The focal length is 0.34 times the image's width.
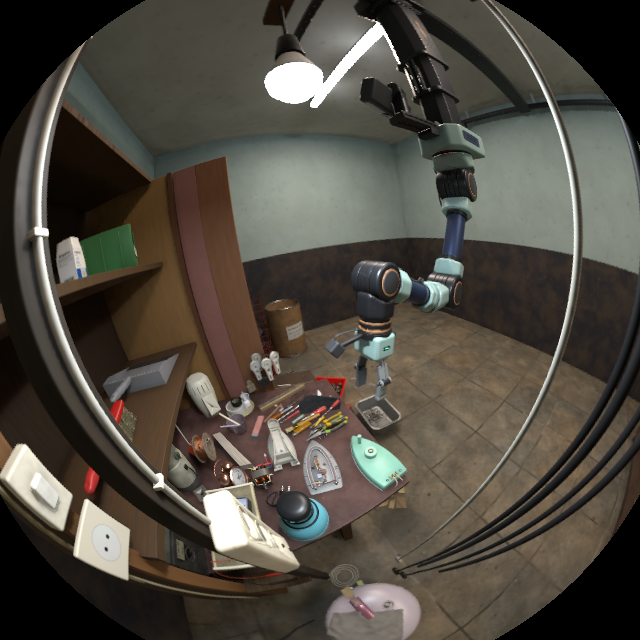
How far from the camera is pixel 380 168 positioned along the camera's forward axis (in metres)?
2.476

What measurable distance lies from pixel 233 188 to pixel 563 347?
2.605m

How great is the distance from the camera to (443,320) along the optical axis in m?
2.463

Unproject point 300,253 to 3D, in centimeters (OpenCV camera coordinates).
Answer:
(-22.6, -77.1, 246.3)

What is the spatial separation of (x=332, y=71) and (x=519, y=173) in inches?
73.01

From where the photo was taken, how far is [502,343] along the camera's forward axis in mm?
1722

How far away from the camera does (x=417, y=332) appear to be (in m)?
2.298

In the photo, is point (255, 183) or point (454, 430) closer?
point (454, 430)

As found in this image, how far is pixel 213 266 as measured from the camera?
2.400 ft

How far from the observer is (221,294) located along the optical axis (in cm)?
77.2

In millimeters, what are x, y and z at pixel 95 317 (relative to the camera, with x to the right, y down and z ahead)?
(-831, -9, 508)

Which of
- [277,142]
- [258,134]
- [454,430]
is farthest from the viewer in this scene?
[277,142]

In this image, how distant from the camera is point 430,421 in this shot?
1.168 metres

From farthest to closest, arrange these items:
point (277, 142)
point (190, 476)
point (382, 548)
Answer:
1. point (277, 142)
2. point (382, 548)
3. point (190, 476)

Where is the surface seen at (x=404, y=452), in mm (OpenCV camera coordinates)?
(472, 740, 1009)

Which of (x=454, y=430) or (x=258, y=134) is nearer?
(x=454, y=430)

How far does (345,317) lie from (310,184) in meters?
1.768

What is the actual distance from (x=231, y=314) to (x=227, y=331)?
0.075m

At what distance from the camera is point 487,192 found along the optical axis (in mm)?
1539

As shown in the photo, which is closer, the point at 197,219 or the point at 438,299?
the point at 438,299

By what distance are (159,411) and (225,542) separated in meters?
0.441

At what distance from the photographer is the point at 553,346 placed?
1.254 metres

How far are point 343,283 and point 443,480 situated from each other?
240.3 centimetres
